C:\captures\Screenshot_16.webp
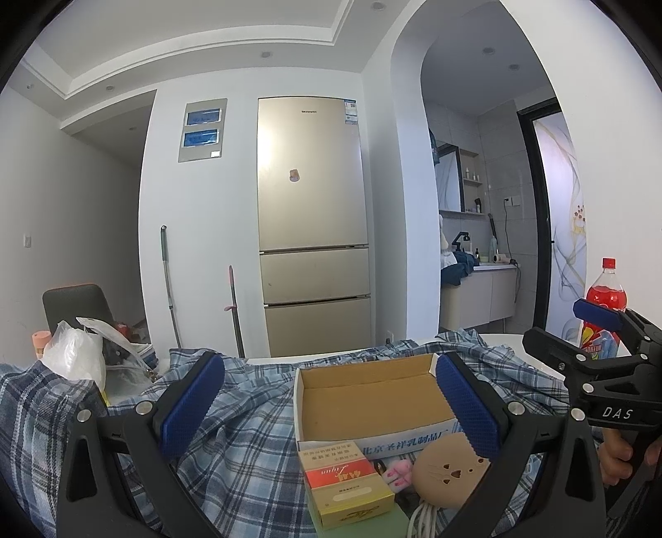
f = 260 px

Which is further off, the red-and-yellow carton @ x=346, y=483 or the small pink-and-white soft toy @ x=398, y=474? the small pink-and-white soft toy
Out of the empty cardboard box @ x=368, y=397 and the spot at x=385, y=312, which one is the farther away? My answer is the spot at x=385, y=312.
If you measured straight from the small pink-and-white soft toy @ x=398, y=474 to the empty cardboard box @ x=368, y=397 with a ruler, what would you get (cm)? Just about 19 cm.
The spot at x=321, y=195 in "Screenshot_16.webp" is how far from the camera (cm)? Somewhere near 118 cm.
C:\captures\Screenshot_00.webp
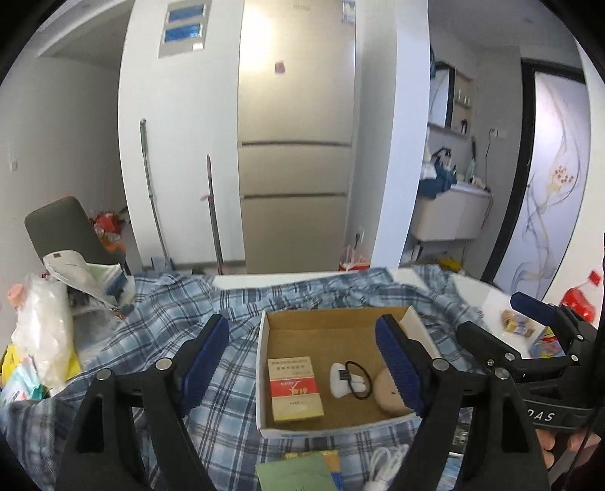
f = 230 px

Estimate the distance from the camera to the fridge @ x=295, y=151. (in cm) Somewhere near 97 cm.
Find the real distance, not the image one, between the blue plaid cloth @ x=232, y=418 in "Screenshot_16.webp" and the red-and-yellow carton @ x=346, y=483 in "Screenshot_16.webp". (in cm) Close to 20 cm.
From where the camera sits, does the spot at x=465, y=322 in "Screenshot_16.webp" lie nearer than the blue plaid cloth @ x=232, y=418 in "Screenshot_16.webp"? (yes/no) no
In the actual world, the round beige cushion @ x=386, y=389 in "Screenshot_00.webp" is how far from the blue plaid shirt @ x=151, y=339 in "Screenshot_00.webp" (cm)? The distance is about 34 cm.
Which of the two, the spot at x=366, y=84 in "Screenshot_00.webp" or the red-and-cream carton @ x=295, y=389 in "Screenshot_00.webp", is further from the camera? The spot at x=366, y=84 in "Screenshot_00.webp" is further away.
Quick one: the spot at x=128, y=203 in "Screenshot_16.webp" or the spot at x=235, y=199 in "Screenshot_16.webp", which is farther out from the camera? the spot at x=128, y=203 in "Screenshot_16.webp"
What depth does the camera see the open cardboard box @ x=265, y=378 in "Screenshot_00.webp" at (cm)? Somewhere near 26 cm.
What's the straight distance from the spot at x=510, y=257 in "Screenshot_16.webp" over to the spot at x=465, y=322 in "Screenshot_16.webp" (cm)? That's roughly 89 cm.
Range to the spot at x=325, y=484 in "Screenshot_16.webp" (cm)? Roughly 15 cm from the viewpoint.
